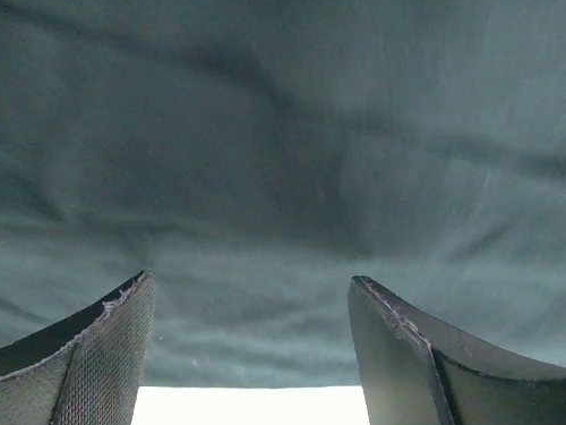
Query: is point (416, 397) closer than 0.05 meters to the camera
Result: no
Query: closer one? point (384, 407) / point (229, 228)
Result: point (384, 407)
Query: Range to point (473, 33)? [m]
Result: roughly 0.122 meters
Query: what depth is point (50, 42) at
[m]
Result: roughly 0.105 meters
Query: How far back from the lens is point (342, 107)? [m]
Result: roughly 0.130 meters
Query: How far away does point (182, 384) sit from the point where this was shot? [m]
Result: roughly 0.211 meters
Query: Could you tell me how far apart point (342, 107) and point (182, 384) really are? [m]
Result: roughly 0.154 meters
